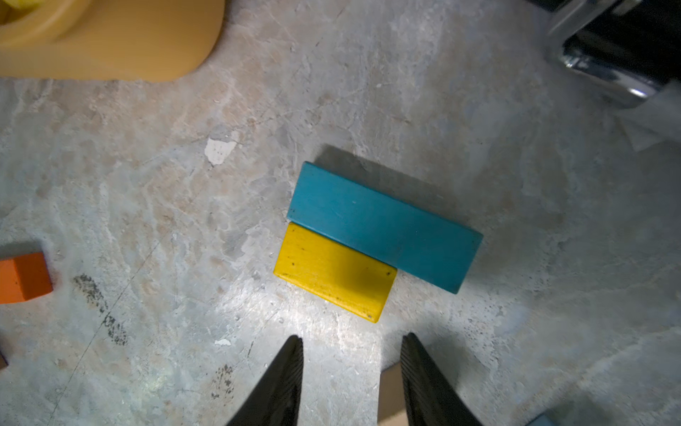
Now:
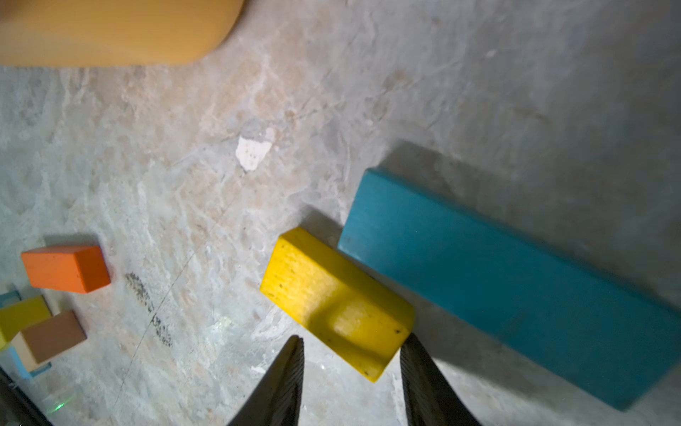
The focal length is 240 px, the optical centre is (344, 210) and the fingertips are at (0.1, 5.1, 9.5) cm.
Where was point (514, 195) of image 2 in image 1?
[400, 168]
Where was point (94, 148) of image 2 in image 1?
[49, 153]
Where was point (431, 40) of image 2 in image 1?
[345, 76]
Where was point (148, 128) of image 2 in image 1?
[117, 133]
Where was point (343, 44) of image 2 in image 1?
[289, 75]
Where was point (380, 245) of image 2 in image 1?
[315, 212]
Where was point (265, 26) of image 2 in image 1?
[232, 59]
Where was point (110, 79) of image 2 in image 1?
[77, 91]
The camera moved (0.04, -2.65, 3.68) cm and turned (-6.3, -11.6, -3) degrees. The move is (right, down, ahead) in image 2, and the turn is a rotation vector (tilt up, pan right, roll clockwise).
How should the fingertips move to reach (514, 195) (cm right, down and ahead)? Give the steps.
In image 1: (400, 168)
Lens distortion: small
Without the rotation = (400, 168) rotated by (6.3, 11.6, 3) degrees = (460, 141)
Disparity in x = 460 - 514 = -54 px
Pixels from centre = 460 - 344 = 116 px
Depth = (focal length · move right - pixels from centre · move ahead) / disparity = (240 · 0.04 - 116 · 3.68) / (-54) = (9.6 - 426.88) / (-54) = -417.28 / (-54) = 7.7 cm
Right of the camera = (x - centre x) · depth / focal length = (514 - 344) · 7.7 / 240 = 5.5 cm
Down from the camera = (y - centre y) · depth / focal length = (195 - 210) · 7.7 / 240 = -0.5 cm
From the fingertips = (right, down, depth) - fingertips = (5.5, -0.5, 7.7) - (0.1, 5.1, 9.5) = (5.4, -5.6, -1.8) cm
Between the fingers? no
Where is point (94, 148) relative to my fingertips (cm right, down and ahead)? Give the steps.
In image 1: (49, 153)
Lens distortion: small
Without the rotation = (49, 153) rotated by (6.3, 11.6, 3) degrees = (144, 126)
Disparity in x = 144 - 94 = 50 px
Pixels from centre = 144 - 344 = -200 px
Depth = (focal length · move right - pixels from centre · move ahead) / disparity = (240 · 0.04 - (-200) · 3.68) / 50 = (9.6 - (-736)) / 50 = 745.6 / 50 = 14.9 cm
Right of the camera ≈ -15.6 cm
Down from the camera ≈ -3.6 cm
From the fingertips = (right, down, depth) - fingertips = (-15.6, -3.6, 14.9) - (0.1, 5.1, 9.5) = (-15.7, -8.7, 5.4) cm
Between the fingers? no
